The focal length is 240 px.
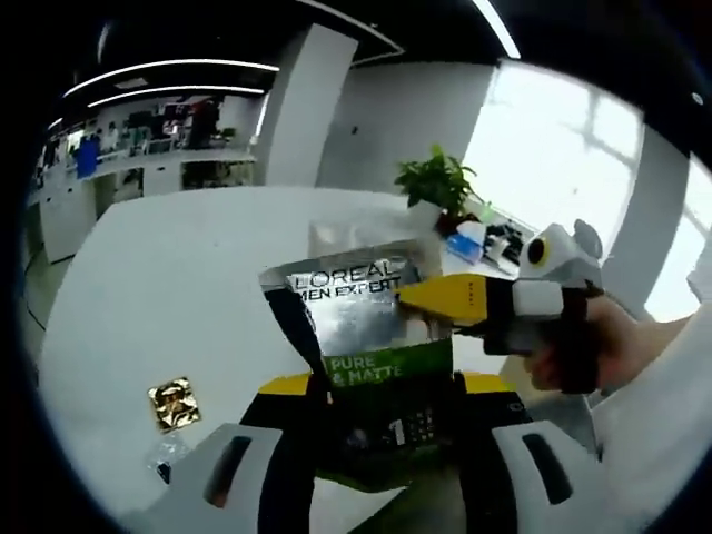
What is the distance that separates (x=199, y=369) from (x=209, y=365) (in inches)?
0.64

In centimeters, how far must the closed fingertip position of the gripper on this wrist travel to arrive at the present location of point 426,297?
4.7

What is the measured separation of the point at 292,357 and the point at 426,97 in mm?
2895

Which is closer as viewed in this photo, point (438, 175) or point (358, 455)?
point (358, 455)

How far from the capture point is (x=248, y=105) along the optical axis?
3496mm

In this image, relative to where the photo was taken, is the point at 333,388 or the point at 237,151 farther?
the point at 237,151

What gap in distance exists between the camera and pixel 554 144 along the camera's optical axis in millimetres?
1441

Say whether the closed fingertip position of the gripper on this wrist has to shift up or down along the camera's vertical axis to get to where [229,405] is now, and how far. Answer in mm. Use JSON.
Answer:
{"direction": "down", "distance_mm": 97}

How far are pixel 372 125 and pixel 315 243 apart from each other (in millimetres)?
3073

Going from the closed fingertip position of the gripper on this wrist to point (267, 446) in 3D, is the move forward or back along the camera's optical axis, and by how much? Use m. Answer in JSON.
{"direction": "back", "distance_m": 0.074}

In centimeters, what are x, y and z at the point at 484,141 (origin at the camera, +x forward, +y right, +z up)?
(188.7, 103.0, 130.6)

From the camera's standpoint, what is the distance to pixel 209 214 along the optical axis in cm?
58.2

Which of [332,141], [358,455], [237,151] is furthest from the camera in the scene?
[332,141]

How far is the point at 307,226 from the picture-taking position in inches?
27.28

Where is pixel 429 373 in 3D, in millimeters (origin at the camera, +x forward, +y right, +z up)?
(111, 26, -50)

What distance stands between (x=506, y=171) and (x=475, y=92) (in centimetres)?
95.3

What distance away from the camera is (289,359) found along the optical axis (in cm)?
28.2

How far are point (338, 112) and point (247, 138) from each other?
1648 millimetres

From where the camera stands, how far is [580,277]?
12.9cm

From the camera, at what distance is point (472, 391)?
0.268 feet

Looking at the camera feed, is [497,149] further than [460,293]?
Yes

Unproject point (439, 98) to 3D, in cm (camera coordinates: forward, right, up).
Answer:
(202.2, 67.0, 196.1)

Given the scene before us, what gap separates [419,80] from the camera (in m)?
2.082

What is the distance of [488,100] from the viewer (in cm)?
170.9

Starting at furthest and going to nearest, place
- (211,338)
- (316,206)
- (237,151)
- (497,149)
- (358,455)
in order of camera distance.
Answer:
(237,151)
(497,149)
(316,206)
(211,338)
(358,455)

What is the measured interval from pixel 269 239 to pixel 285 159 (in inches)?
93.15

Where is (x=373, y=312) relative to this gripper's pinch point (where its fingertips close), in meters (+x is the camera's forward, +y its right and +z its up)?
(0.002, -0.001, 0.030)
